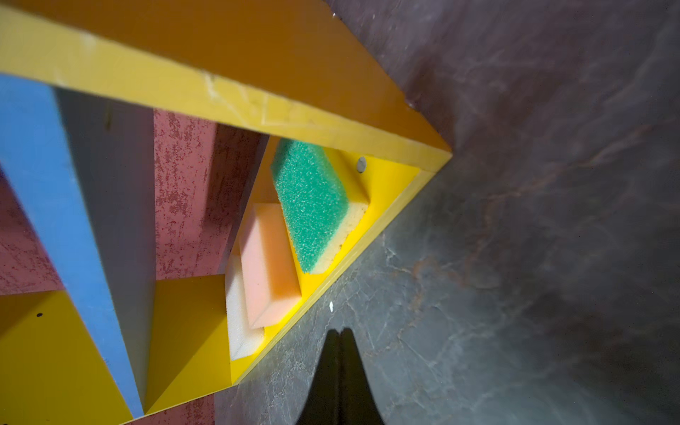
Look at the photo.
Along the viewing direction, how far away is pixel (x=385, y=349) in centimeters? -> 14.6 cm
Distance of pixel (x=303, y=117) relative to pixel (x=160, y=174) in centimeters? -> 45.1 cm
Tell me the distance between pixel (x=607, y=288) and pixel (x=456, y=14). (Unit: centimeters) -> 12.2 cm
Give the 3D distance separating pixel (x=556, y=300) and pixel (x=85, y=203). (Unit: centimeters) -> 15.6 cm
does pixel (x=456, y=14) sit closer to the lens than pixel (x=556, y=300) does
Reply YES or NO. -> NO
